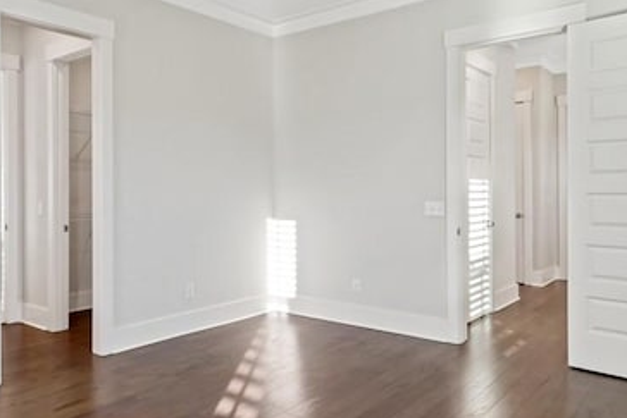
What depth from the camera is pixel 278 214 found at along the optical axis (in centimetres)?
572

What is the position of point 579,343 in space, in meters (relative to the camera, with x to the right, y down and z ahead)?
(1.81, 0.92, 3.96)

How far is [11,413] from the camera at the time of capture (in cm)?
300

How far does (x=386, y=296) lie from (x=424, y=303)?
1.19 feet

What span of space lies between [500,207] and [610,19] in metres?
2.68

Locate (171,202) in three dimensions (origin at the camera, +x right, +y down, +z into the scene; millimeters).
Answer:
(-1217, -58, 4684)

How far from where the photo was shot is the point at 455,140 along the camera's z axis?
4.60m

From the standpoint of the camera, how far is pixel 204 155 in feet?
16.3

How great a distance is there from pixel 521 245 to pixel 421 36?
3866 mm

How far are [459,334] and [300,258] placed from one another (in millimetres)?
1683

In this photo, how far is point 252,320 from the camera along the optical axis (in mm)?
5274

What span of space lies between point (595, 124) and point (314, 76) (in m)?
2.54

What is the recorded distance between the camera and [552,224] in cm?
800

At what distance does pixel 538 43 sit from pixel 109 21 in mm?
5010

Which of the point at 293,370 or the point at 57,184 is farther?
the point at 57,184

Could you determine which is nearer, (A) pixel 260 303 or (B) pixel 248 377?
(B) pixel 248 377

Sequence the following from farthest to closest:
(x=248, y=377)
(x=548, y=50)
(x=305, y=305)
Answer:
1. (x=548, y=50)
2. (x=305, y=305)
3. (x=248, y=377)

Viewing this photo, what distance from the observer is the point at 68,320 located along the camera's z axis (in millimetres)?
4967

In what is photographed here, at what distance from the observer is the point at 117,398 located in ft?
10.8

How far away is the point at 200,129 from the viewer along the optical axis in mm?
4939

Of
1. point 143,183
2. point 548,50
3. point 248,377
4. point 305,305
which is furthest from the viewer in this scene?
point 548,50

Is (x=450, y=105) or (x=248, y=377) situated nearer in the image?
(x=248, y=377)

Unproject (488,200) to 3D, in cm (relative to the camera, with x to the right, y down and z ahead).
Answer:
(173, -8, 574)
